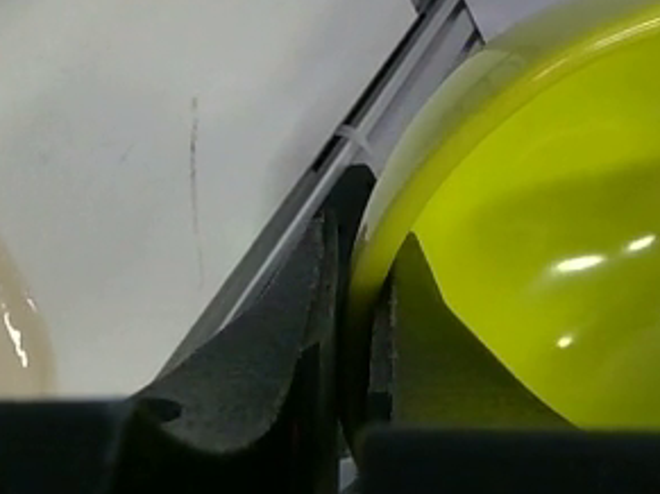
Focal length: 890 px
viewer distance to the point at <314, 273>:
120 millimeters
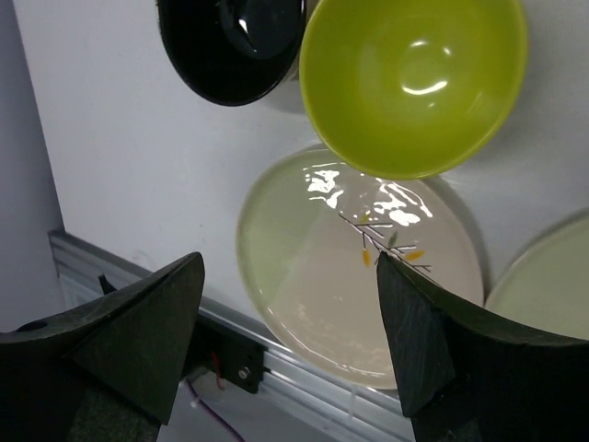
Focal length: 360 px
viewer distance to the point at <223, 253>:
374 millimeters
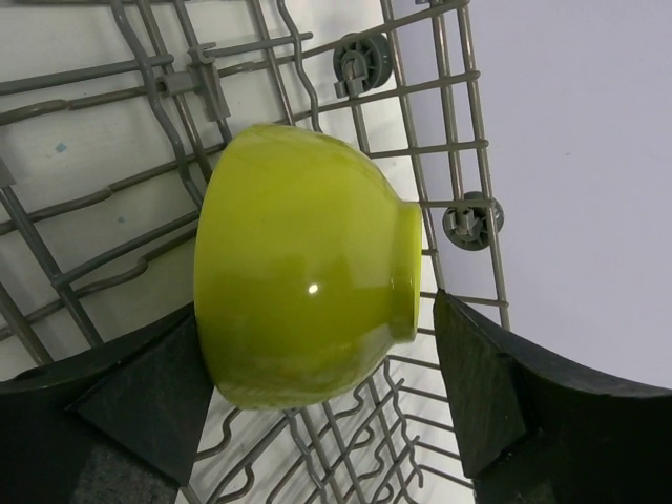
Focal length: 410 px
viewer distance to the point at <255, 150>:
119 millimeters
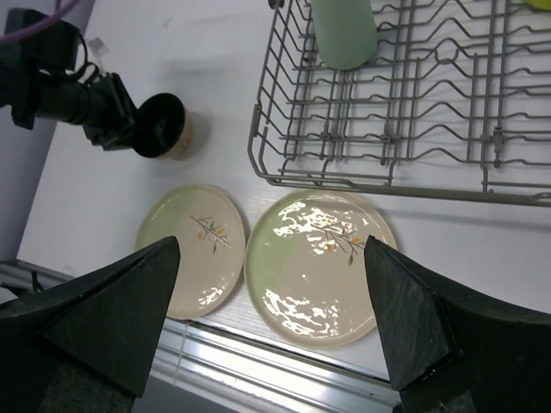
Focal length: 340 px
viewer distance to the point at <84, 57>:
488 millimeters
